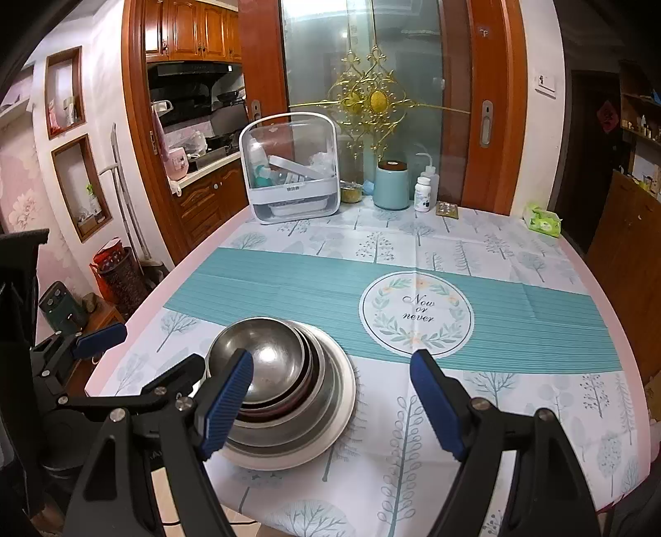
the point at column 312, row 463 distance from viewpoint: 0.238m
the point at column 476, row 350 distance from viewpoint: 0.339m
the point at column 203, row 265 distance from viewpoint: 0.557m
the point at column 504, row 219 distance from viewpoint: 0.678m
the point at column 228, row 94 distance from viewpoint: 1.767m
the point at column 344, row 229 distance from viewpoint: 0.636m
